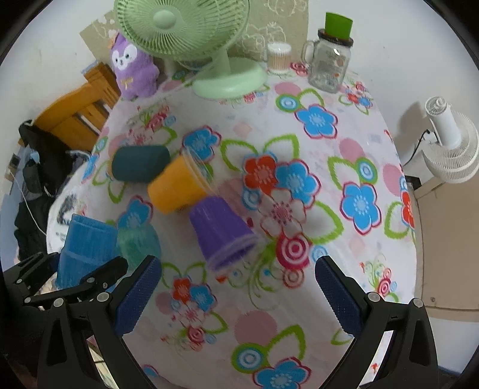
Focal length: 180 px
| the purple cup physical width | 5.7 cm |
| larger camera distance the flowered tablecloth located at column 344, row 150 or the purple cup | the flowered tablecloth |
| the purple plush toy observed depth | 30.8 cm |
